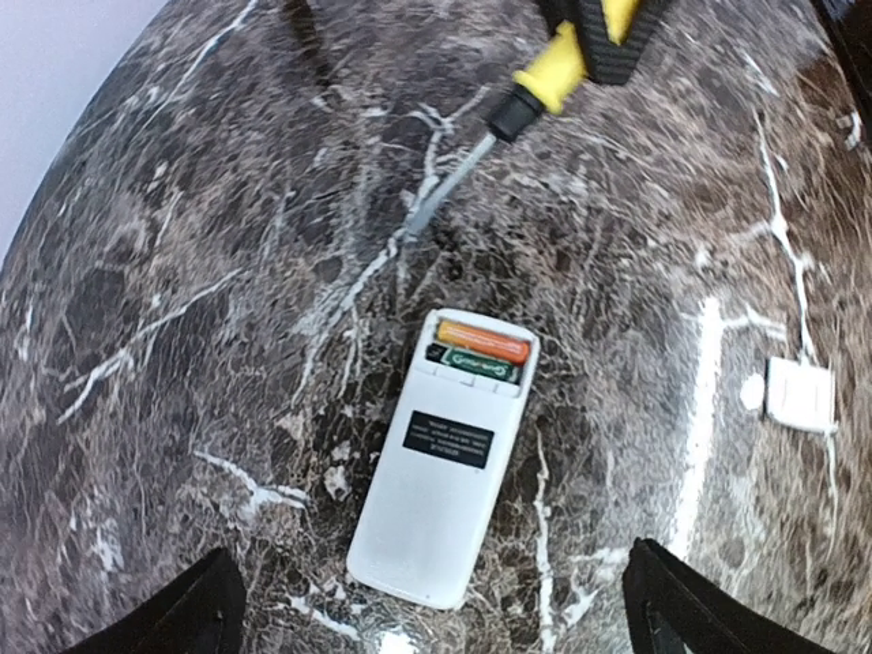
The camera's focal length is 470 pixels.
The white remote control seen at (439, 470) is roughly 5 centimeters across.
The distance between the camera and the white remote control seen at (439, 470) comes out to 19 centimeters.
The distance between the lens and the cover seen at (800, 395) is 19 centimeters.
